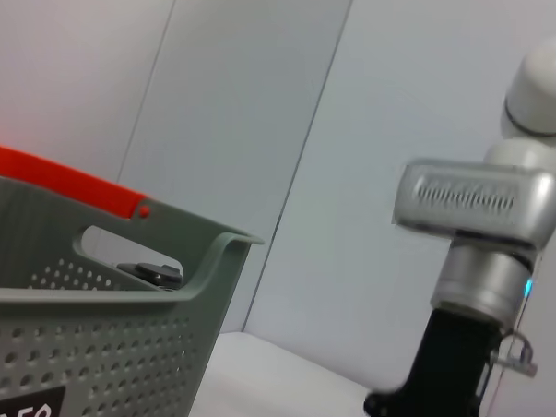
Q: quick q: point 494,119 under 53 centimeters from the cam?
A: no
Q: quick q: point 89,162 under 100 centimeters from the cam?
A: yes
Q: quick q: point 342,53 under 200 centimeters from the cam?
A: yes
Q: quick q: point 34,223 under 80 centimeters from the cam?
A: yes
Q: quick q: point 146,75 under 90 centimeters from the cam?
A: yes
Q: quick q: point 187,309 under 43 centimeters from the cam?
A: yes
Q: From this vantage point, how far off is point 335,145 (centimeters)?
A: 89.9 centimeters
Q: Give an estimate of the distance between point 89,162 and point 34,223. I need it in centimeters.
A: 10.4 centimeters
